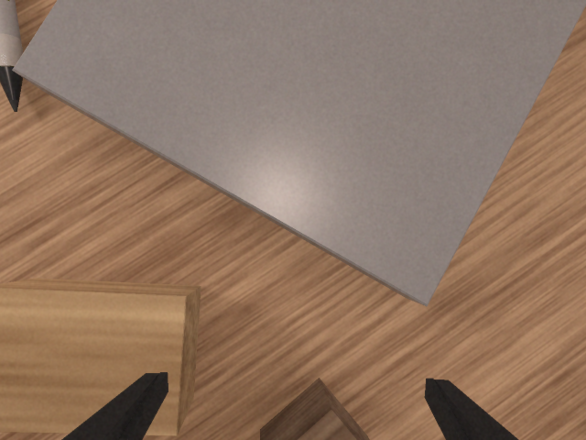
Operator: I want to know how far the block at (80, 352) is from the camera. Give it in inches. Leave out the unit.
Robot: 5.4
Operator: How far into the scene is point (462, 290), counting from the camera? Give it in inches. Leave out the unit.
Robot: 7.1
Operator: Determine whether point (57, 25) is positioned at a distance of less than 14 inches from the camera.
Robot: yes
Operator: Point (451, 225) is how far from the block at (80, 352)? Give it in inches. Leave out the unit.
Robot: 5.6
